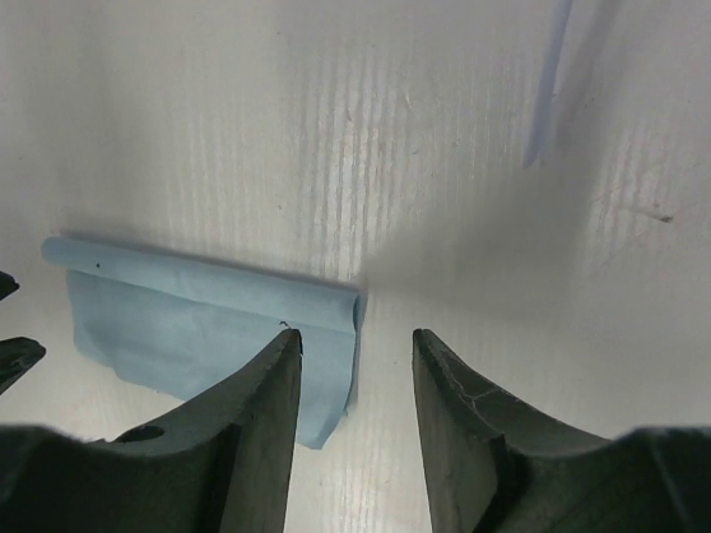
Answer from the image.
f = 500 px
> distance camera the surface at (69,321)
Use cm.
23.1 centimetres
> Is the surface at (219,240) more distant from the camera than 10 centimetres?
yes
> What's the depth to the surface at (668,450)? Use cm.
3.3 centimetres
